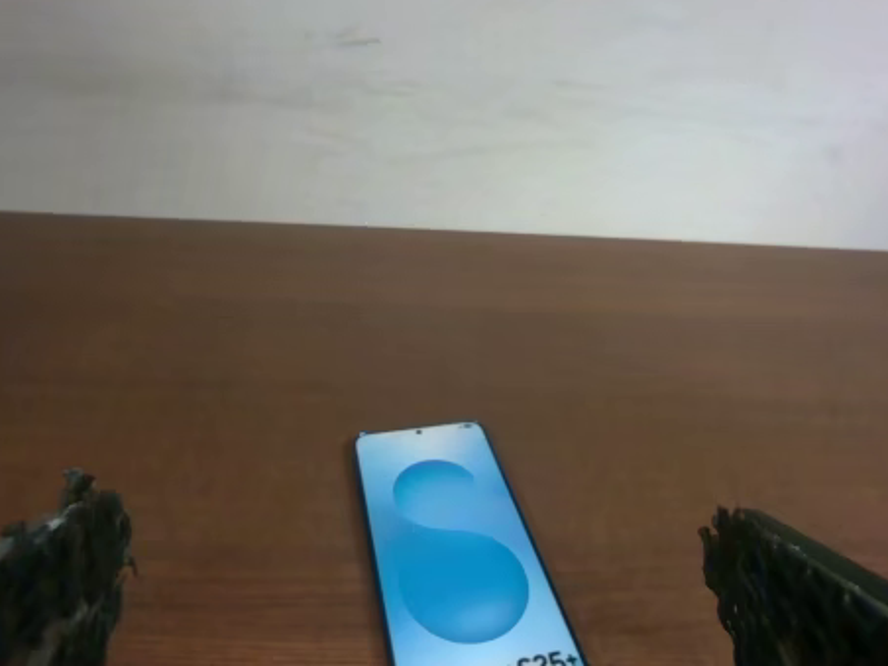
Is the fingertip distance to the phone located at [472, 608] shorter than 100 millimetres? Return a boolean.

false

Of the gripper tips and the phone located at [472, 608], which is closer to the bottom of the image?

the phone located at [472, 608]

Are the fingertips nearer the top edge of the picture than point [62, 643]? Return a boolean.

true

